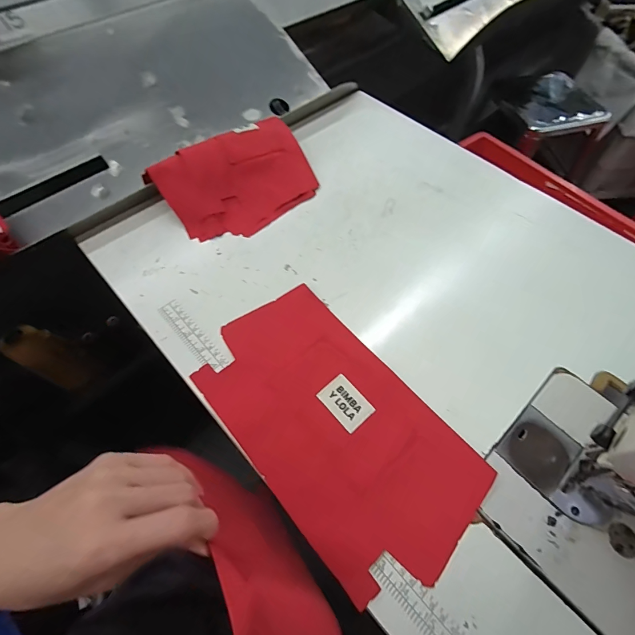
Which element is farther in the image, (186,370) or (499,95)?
(499,95)

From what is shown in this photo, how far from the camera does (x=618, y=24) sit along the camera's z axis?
4.681 feet

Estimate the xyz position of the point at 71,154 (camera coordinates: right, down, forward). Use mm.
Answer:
(-386, -256, 557)

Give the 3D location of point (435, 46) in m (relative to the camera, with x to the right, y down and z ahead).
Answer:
(0.298, -0.685, 0.898)

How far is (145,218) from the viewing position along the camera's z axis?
0.47m

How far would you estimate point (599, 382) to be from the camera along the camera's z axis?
0.36 meters

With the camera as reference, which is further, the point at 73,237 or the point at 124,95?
the point at 124,95

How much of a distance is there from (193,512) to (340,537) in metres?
0.15

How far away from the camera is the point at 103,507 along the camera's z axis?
0.19m

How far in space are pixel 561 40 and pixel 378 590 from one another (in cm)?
236.3

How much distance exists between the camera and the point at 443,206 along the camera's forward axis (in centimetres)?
49.6

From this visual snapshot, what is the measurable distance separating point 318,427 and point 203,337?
15.6 cm

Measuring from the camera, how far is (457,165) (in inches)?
20.77

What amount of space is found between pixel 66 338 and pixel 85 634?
23.18 inches

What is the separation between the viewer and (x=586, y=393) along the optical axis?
35.5cm

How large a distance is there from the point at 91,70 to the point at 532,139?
116.5 cm

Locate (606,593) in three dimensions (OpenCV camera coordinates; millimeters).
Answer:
(224, 214, 276)

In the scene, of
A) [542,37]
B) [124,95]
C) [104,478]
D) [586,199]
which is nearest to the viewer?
[104,478]

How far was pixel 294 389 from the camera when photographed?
35.2 centimetres

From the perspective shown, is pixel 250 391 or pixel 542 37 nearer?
pixel 250 391

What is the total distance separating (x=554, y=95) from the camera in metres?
1.19

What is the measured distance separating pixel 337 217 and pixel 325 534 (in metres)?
0.36

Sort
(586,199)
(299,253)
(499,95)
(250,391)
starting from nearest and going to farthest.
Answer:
(250,391), (299,253), (586,199), (499,95)
